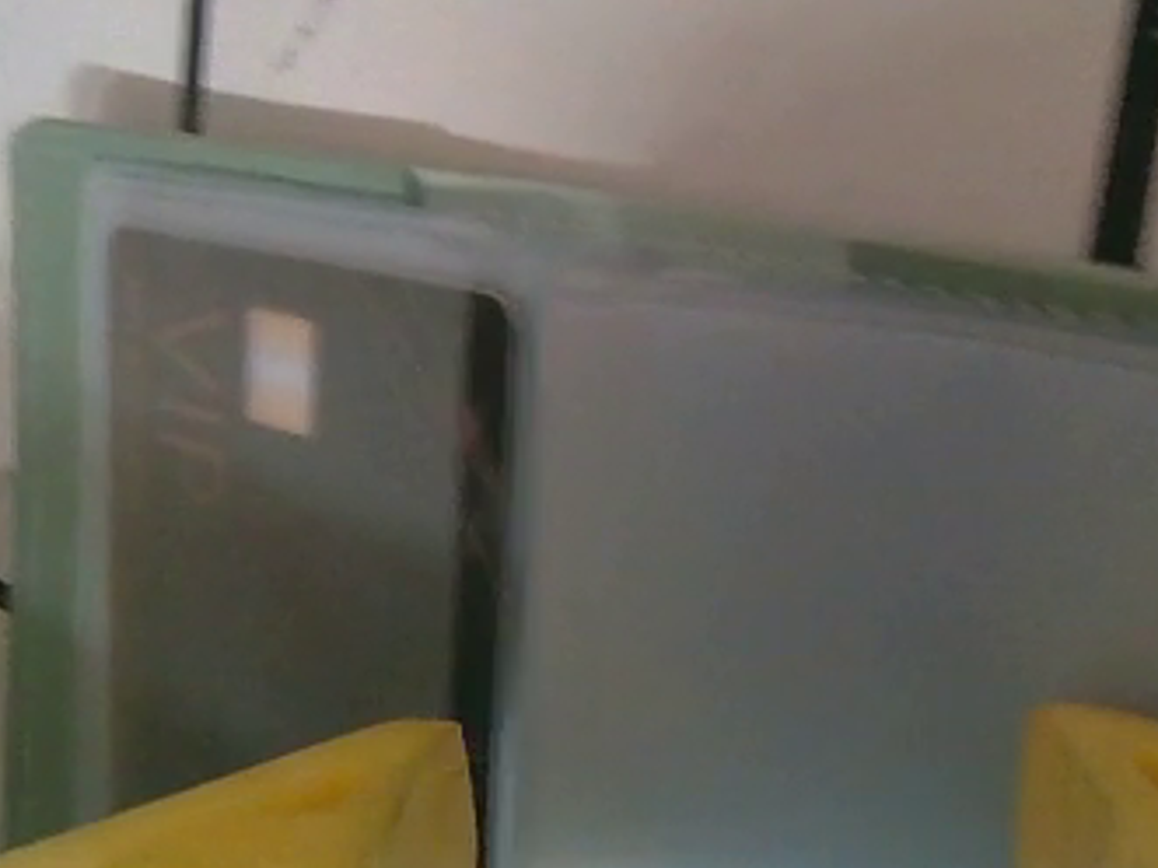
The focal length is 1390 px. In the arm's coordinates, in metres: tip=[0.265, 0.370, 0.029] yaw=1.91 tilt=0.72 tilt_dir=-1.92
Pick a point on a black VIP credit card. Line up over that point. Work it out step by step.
Black VIP credit card: pixel (306, 411)
Spot straight below the gripper: (826, 736)
Offset right in the image ≈ -0.053 m
Offset up in the image ≈ 0.022 m
Image right, in the arm's axes = (cos(yaw), sin(yaw)) = (cos(1.91), sin(1.91)) = (-0.333, 0.943)
Image up, in the arm's axes = (-sin(yaw), cos(yaw)) = (-0.943, -0.333)
Move = offset right * image right + offset up * image up = -0.053 * (-0.333, 0.943) + 0.022 * (-0.943, -0.333) = (-0.003, -0.057) m
Goal = tip + move = (0.265, 0.370) + (-0.003, -0.057) = (0.262, 0.313) m
Length of the move = sqrt((-0.003)^2 + (-0.057)^2) = 0.057 m
Already lined up (within 0.02 m)? 0.057 >= 0.02, so no
